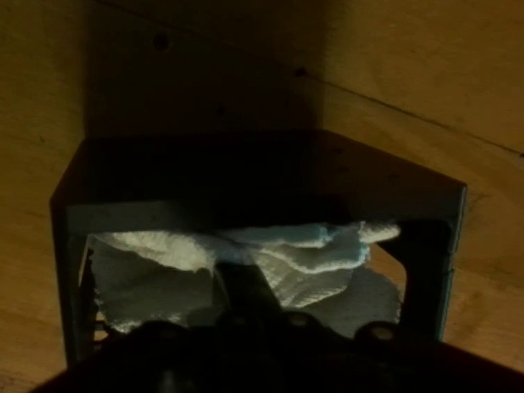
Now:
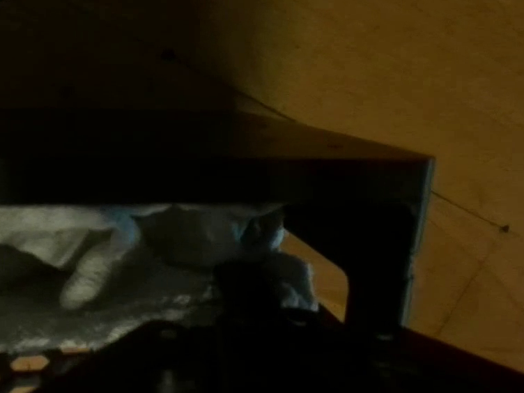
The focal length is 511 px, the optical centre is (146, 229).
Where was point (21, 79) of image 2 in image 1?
[183, 106]
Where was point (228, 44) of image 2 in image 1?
[351, 57]
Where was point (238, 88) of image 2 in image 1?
[361, 92]
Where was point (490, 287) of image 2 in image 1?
out of view
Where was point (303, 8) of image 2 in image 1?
[416, 18]
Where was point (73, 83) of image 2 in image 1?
[223, 105]
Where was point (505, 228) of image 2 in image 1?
out of view
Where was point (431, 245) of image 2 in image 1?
out of view
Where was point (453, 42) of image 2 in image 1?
out of view
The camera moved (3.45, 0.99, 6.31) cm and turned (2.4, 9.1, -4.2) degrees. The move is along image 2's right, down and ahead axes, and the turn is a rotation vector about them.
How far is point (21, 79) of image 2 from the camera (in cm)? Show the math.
Same point in image 1: (183, 106)
Lens distortion: small
With the camera's turn undone = (183, 106) rotated by (-2.4, -9.1, 4.2) degrees = (110, 129)
Shift in x = 110 - 21 = 89 px
Pixels from centre = 110 - 146 = -36 px
Depth = (focal length · move right - pixels from centre · move ahead) / shift = (511 · 3.45 - (-36) · 6.31) / 89 = (1762.95 - (-227.16)) / 89 = 1990.11 / 89 = 22.4 cm
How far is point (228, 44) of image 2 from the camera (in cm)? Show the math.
Same point in image 1: (351, 57)
Lens distortion: small
With the camera's turn undone = (351, 57) rotated by (-2.4, -9.1, 4.2) degrees = (270, 100)
Shift in y = 100 - 44 = 56 px
Pixels from centre = 100 - 229 = -129 px
Depth = (focal length · move down - pixels from centre · move ahead) / shift = (511 · 0.99 - (-129) · 6.31) / 56 = (505.89 - (-813.99)) / 56 = 1319.88 / 56 = 23.6 cm
